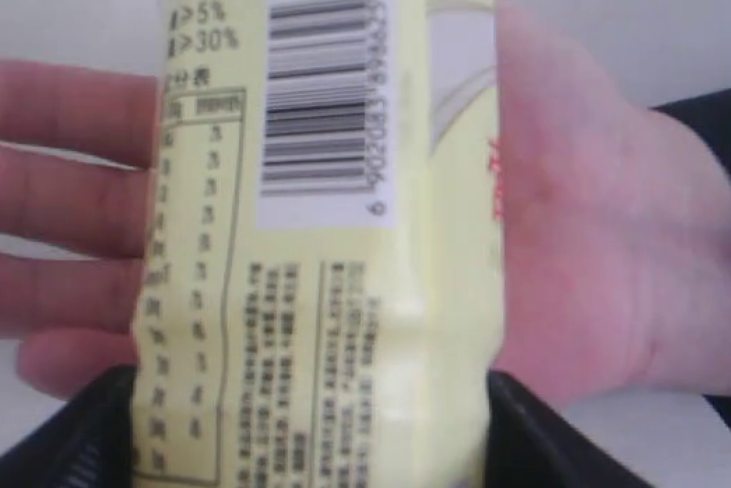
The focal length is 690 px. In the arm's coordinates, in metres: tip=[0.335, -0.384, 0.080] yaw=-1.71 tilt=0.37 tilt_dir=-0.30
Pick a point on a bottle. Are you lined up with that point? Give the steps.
Bottle: at (326, 283)
Spot straight below the gripper: (318, 419)
Gap right in the image ≈ -0.002 m
Gap up in the image ≈ 0.026 m
Image right, in the arm's axes = (cos(yaw), sin(yaw)) = (cos(-1.71), sin(-1.71)) = (-0.139, -0.990)
Image up, in the arm's axes = (-sin(yaw), cos(yaw)) = (0.990, -0.139)
Move = gap right * image right + gap up * image up = -0.002 * (-0.139, -0.990) + 0.026 * (0.990, -0.139) = (0.026, -0.002) m
New position = tip + move = (0.335, -0.384) + (0.026, -0.002) = (0.361, -0.386) m
Length of the move = sqrt(0.026^2 + (-0.002)^2) = 0.026 m
Lined up (within 0.02 m)? 0.026 >= 0.02, so no
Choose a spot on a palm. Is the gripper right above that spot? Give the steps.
Palm: at (591, 253)
Spot straight below the gripper: (318, 419)
Gap right in the image ≈ 0.058 m
Gap up in the image ≈ 0.028 m
Image right, in the arm's axes = (cos(yaw), sin(yaw)) = (cos(-1.71), sin(-1.71)) = (-0.139, -0.990)
Image up, in the arm's axes = (-sin(yaw), cos(yaw)) = (0.990, -0.139)
Move = gap right * image right + gap up * image up = 0.058 * (-0.139, -0.990) + 0.028 * (0.990, -0.139) = (0.020, -0.061) m
New position = tip + move = (0.335, -0.384) + (0.020, -0.061) = (0.355, -0.445) m
Length of the move = sqrt(0.020^2 + (-0.061)^2) = 0.064 m
Lined up (within 0.02 m)? 0.064 >= 0.02, so no
